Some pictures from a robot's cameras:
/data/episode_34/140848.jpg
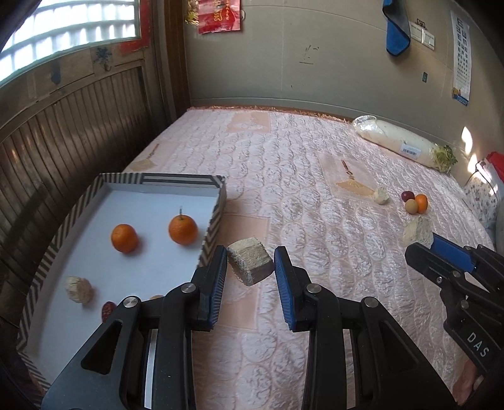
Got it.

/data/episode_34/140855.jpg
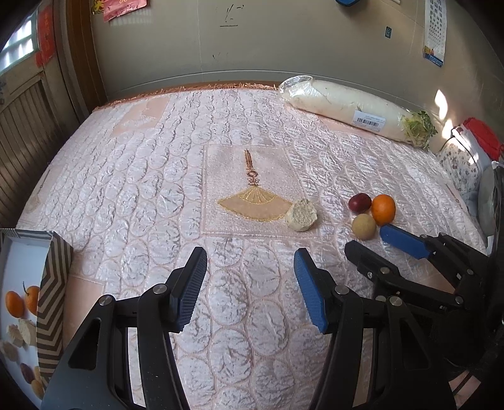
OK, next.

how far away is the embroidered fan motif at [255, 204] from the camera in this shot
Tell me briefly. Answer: Roughly 18.9 centimeters from the viewpoint.
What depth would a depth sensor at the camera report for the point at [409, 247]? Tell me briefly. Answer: The camera is 12.8 centimeters from the point at [409, 247].
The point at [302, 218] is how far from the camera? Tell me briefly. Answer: Looks like 16.6 centimeters.
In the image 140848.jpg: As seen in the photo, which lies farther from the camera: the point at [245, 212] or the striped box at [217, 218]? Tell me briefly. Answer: Looks like the point at [245, 212].
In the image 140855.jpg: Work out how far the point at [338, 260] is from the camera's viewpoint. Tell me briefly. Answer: About 15.3 centimeters.
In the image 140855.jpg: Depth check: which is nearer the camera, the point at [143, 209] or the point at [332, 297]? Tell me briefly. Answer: The point at [332, 297] is nearer the lens.
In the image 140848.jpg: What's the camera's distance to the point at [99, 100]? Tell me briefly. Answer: Approximately 30.7 centimeters.
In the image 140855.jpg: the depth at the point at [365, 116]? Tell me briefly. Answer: Somewhere near 25.8 centimeters.
